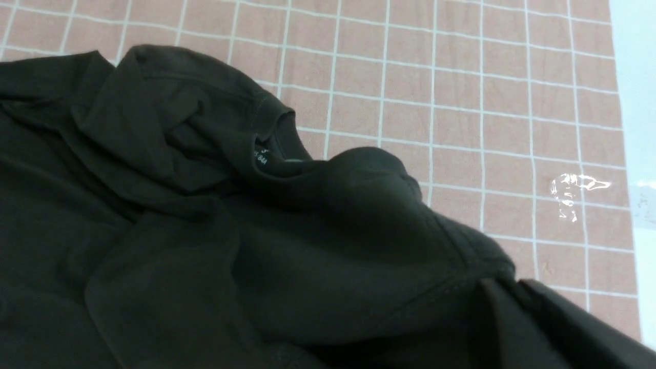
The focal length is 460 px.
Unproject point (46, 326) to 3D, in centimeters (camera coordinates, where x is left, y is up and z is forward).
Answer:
(18.7, -8.6, 30.1)

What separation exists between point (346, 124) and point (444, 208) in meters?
0.110

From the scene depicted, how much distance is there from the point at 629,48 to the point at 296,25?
0.328 metres

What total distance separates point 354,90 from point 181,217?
18.3 centimetres

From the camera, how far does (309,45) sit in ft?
1.346

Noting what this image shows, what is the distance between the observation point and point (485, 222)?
1.293 ft

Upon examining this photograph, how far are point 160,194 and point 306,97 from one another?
5.84 inches

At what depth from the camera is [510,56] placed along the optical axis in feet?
1.409

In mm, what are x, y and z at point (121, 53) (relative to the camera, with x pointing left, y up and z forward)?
(179, 117, 389)

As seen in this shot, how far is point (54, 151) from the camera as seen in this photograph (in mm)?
338

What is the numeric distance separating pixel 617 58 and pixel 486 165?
0.187m

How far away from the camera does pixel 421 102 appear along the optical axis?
411mm

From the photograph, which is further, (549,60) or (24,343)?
(549,60)

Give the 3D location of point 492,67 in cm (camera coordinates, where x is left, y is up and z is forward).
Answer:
(-14.2, 11.5, 42.5)

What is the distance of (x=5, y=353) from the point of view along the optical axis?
0.972ft

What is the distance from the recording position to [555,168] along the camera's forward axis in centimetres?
41.2

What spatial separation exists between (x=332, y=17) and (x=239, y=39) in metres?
0.085

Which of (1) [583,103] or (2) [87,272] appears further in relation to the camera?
(1) [583,103]

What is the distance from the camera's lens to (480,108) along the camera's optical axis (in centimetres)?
41.5

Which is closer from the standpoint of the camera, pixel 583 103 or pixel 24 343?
pixel 24 343

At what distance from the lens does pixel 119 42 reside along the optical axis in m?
0.391
